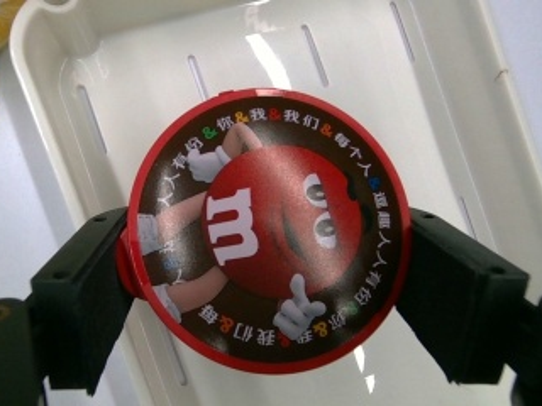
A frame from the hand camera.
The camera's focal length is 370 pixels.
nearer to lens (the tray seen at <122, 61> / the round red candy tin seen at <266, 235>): round red candy tin
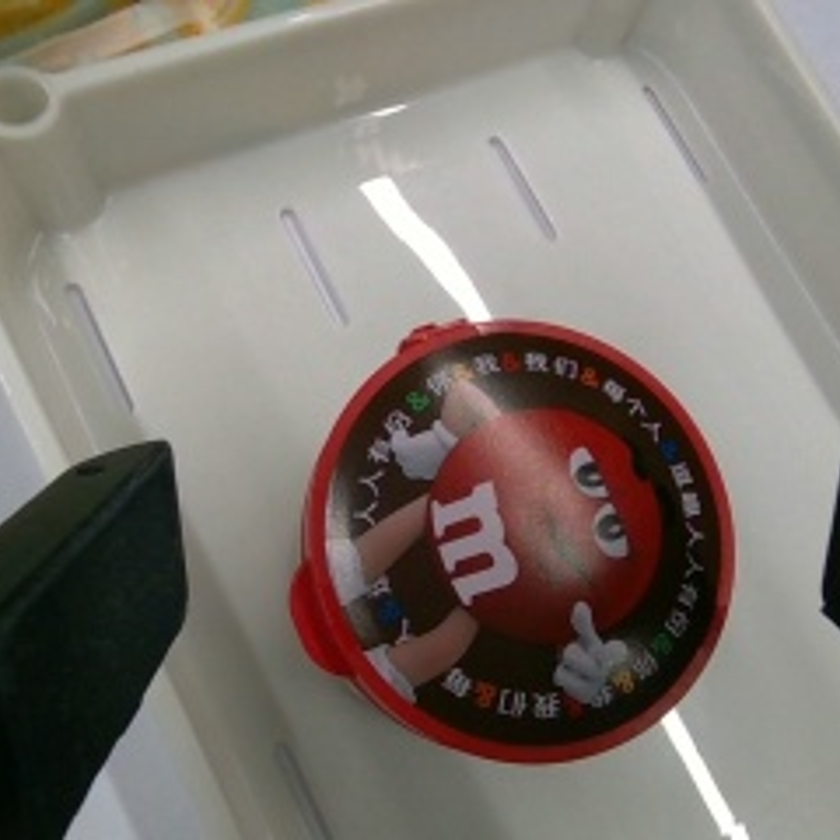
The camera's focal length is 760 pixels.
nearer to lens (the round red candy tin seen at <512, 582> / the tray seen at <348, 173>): round red candy tin
